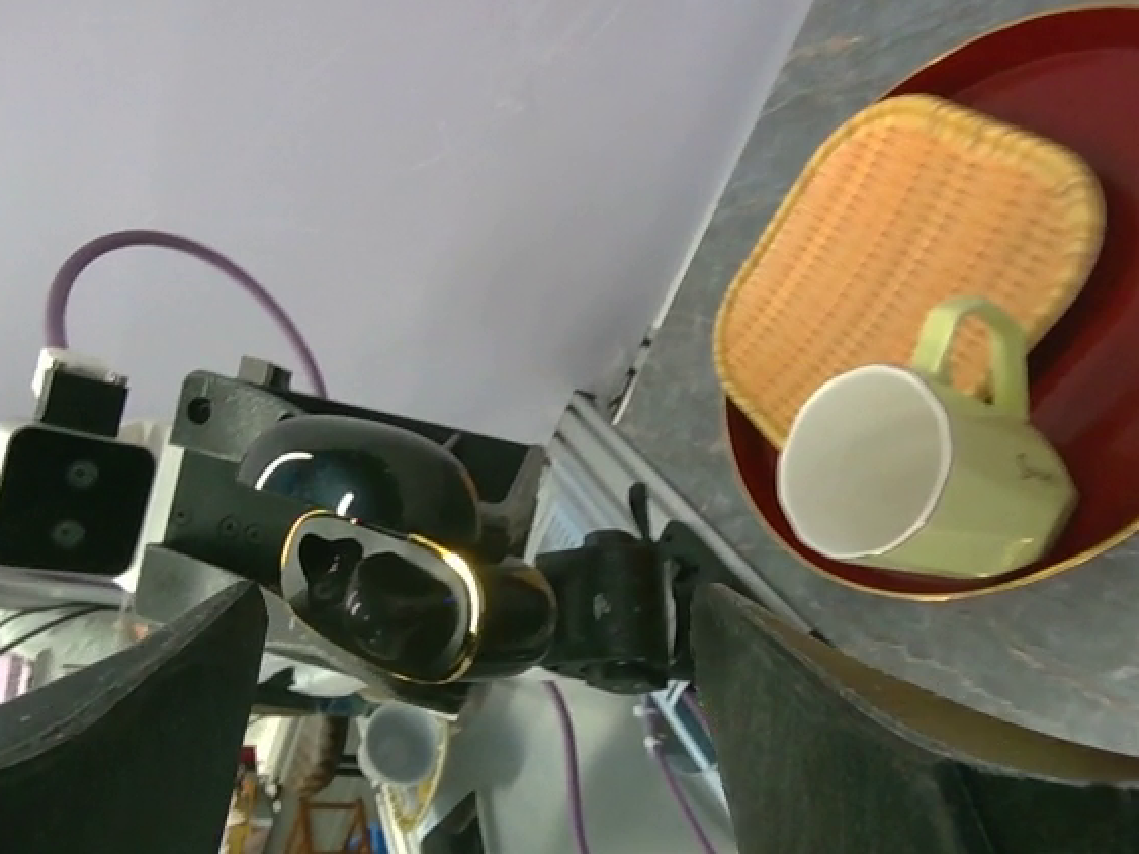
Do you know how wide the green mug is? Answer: 0.109 m
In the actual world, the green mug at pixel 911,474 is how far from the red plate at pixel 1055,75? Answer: 0.247 m
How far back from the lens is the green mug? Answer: 0.320 m
